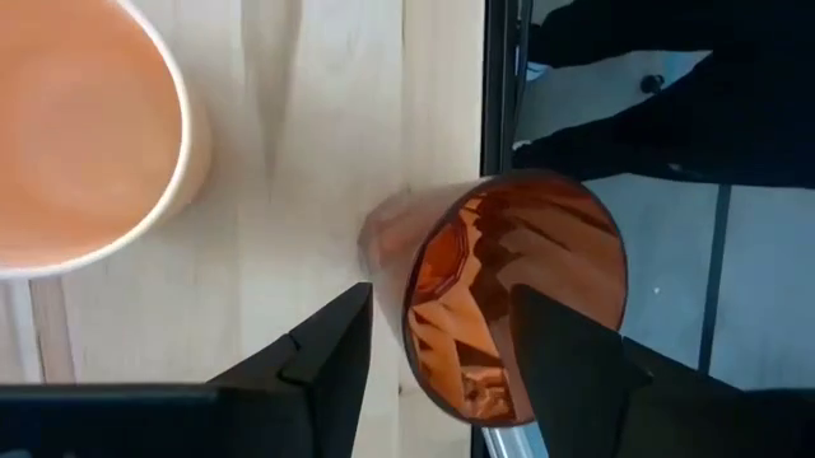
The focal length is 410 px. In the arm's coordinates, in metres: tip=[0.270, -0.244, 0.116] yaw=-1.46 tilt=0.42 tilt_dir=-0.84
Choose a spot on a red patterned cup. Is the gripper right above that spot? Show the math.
Red patterned cup: pixel (560, 248)
Spot straight below the gripper: (347, 241)
Error right in the picture ≈ 0.075 m
Error up in the picture ≈ 0.005 m
Picture right, in the arm's axes = (cos(yaw), sin(yaw)) = (cos(-1.46), sin(-1.46)) = (0.111, -0.994)
Picture up, in the arm's axes = (-sin(yaw), cos(yaw)) = (0.994, 0.111)
Move = error right × picture right + error up × picture up = 0.075 × (0.111, -0.994) + 0.005 × (0.994, 0.111) = (0.013, -0.074) m
New position = tip + move = (0.270, -0.244) + (0.013, -0.074) = (0.283, -0.318) m
Length of the move = √(0.013² + (-0.074)²) = 0.075 m
Lined up (within 0.02 m)? 0.075 ≥ 0.02, so no
